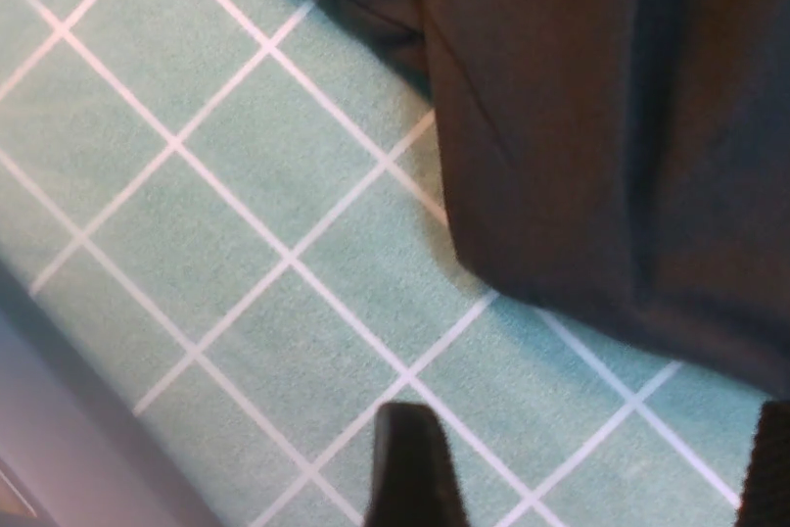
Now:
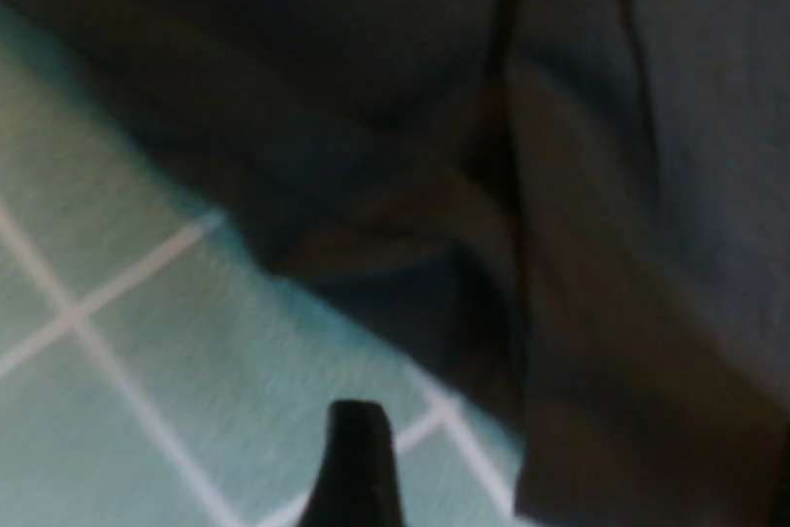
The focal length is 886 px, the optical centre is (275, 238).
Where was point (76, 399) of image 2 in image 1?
[402, 197]
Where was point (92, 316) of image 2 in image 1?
[403, 149]
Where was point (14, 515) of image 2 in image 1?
[378, 270]
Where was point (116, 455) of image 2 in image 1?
[429, 226]
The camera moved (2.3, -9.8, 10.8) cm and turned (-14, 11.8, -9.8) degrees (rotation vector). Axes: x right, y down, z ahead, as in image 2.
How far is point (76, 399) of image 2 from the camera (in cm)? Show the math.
Same point in image 1: (402, 197)
Lens distortion: small
Corrected for the turn = (402, 197) rotated by (14, -11.8, 9.8) degrees = (244, -18)
Disparity in y = -18 − 399 = -417 px
Pixels from centre = -18 − 238 = -256 px
Depth = (focal length × move down − pixels from centre × move ahead) / disparity = (886 × (-9.8) − (-256) × 10.8) / (-417) = (-8682.8 − (-2764.8)) / (-417) = -5918 / (-417) = 14.2 cm
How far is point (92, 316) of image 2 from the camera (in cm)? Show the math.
Same point in image 1: (403, 149)
Lens distortion: small
Corrected for the turn = (403, 149) rotated by (14, -11.8, 9.8) degrees = (255, -69)
Disparity in y = -69 − 316 = -385 px
Pixels from centre = -69 − 238 = -307 px
Depth = (focal length × move down − pixels from centre × move ahead) / disparity = (886 × (-9.8) − (-307) × 10.8) / (-385) = (-8682.8 − (-3315.6)) / (-385) = -5367.2 / (-385) = 13.9 cm
